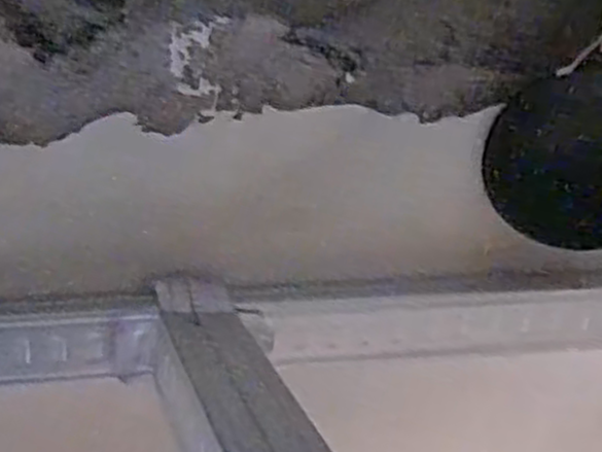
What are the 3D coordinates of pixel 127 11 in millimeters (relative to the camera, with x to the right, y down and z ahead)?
(-72, -89, 319)

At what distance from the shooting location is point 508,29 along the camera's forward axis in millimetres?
382

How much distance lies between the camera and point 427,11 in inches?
14.61

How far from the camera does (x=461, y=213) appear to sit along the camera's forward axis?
391mm

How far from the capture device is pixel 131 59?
0.32m

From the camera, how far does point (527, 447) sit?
0.46 m

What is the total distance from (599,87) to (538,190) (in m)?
0.05

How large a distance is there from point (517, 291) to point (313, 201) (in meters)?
0.11

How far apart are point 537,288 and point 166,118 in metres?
0.20

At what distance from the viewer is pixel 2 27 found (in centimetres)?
30.3

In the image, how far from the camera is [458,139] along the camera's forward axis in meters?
0.39

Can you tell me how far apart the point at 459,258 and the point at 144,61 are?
174 millimetres

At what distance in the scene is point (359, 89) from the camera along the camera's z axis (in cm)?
36.5

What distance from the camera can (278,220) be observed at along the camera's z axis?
36.3cm

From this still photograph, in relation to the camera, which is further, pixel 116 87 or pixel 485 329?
pixel 485 329

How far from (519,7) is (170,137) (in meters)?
0.17

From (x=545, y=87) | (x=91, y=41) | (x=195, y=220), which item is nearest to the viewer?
(x=91, y=41)

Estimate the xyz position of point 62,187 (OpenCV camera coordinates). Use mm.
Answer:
(-101, -16, 323)

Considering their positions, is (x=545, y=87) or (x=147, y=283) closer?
(x=147, y=283)

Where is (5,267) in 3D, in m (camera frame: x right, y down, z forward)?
(-0.124, 0.018, 0.319)

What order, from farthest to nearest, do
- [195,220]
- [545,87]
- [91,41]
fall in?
1. [545,87]
2. [195,220]
3. [91,41]

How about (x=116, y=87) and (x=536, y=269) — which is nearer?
(x=116, y=87)

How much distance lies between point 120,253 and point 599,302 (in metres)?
0.23
